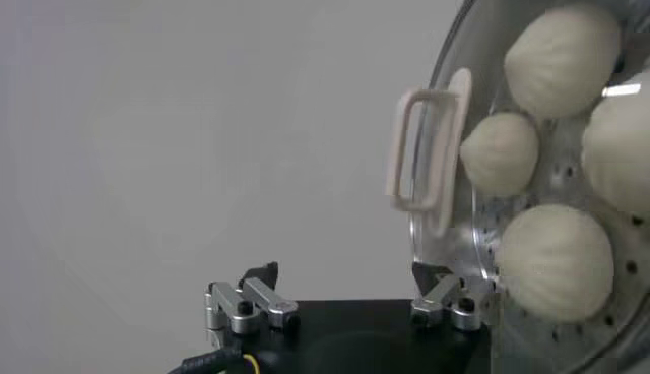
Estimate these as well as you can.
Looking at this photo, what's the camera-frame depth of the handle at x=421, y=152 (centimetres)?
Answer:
The depth is 37.1 cm.
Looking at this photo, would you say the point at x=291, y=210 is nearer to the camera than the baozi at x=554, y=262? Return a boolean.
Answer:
False
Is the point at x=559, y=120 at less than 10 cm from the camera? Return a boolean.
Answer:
False
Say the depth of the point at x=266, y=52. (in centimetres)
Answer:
About 53.4 cm from the camera.
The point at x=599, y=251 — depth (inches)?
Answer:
About 7.8 in from the camera.
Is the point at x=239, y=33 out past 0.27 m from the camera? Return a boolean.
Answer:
True
